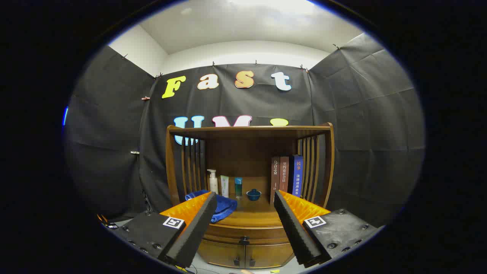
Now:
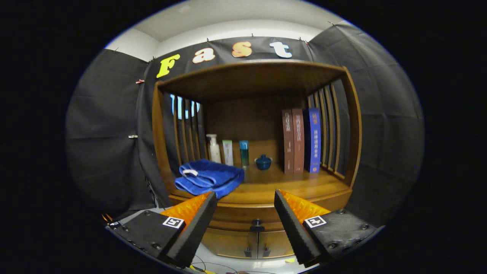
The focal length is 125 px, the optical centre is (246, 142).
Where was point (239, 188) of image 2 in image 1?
[233, 214]
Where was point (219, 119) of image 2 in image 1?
[218, 155]
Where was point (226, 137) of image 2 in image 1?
[223, 172]
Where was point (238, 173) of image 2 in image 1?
[232, 203]
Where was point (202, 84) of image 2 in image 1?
[207, 134]
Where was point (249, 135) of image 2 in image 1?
[243, 171]
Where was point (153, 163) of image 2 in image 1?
[152, 180]
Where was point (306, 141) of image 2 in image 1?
[289, 182]
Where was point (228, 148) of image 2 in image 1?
[225, 182]
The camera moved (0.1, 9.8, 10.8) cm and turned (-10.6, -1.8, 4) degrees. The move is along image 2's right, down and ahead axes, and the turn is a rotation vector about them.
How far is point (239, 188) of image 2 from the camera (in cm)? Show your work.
Same point in image 1: (233, 214)
Lens distortion: too large to triangulate
Estimated depth ≈ 36.1 cm
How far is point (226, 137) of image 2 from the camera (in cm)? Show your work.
Same point in image 1: (223, 172)
Lens distortion: too large to triangulate
Estimated depth ≈ 62.0 cm
